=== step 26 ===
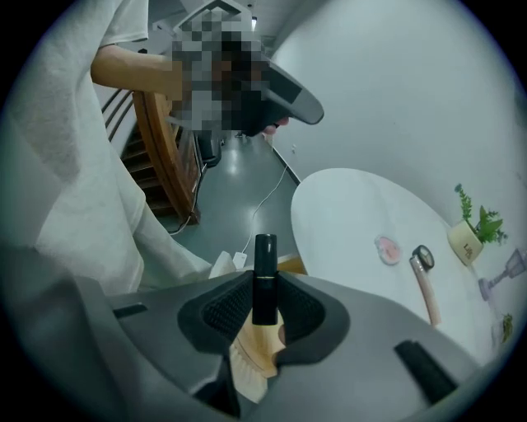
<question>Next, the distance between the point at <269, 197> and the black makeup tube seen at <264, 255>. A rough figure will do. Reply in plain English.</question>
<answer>It's about 54in.</answer>
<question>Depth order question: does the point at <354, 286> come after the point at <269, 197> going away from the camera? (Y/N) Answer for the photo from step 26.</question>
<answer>N</answer>
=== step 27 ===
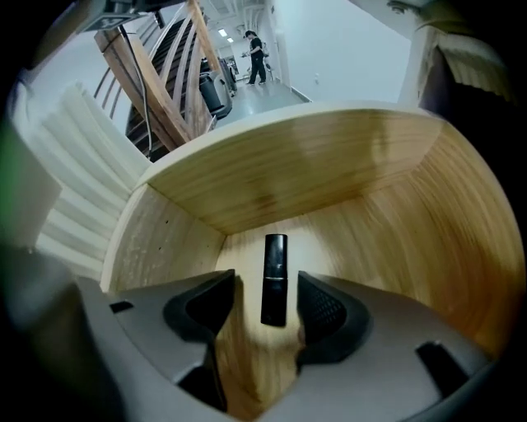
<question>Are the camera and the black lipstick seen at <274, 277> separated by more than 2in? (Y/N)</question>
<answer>Y</answer>
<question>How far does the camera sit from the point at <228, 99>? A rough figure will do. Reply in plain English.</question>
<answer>It's 64in away.</answer>
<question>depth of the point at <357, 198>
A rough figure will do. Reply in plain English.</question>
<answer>5in from the camera.</answer>
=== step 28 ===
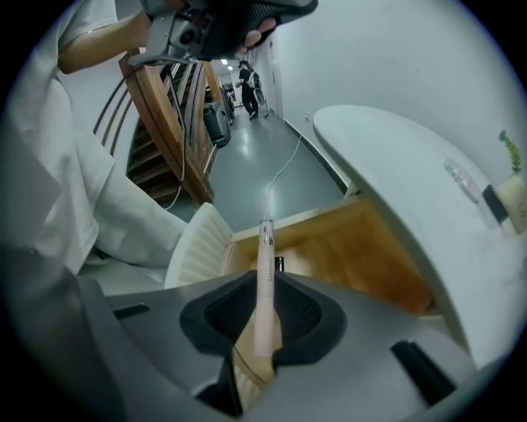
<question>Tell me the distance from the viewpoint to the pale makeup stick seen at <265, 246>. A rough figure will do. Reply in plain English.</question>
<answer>I'd say 5in.</answer>
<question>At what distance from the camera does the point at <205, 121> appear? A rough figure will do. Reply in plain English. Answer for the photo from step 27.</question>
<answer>Maybe 50in.</answer>
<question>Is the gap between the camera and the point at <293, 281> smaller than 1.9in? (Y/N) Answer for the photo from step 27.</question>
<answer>N</answer>
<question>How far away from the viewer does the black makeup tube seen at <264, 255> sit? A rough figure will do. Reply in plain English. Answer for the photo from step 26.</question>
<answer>Roughly 5in from the viewpoint.</answer>
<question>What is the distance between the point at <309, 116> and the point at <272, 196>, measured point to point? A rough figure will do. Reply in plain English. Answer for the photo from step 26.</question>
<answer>The distance is about 54in.</answer>
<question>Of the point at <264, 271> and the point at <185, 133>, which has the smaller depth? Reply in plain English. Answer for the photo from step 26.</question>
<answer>That would be the point at <264, 271>.</answer>
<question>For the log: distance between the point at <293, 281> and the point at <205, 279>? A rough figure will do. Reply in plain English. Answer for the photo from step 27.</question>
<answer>About 3in, straight-line.</answer>
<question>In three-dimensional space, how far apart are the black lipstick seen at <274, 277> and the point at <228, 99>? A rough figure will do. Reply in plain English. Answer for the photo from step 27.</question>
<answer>approx 101in</answer>
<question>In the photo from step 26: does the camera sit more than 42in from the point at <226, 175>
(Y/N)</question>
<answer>Y</answer>
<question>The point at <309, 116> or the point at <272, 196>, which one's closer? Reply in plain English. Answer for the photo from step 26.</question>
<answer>The point at <309, 116> is nearer the lens.</answer>
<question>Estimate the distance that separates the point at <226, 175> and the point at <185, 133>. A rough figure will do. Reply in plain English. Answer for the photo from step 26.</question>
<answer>That's roughly 32in.</answer>
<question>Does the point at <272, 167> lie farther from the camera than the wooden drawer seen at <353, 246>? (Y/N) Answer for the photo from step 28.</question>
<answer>Y</answer>
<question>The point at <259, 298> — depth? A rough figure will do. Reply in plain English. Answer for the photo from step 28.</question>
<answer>The point at <259, 298> sits about 4in away.</answer>
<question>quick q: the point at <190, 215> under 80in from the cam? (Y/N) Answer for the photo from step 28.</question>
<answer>Y</answer>
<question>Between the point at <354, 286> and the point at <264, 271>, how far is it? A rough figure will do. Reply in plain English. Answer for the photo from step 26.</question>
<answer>About 5in apart.</answer>
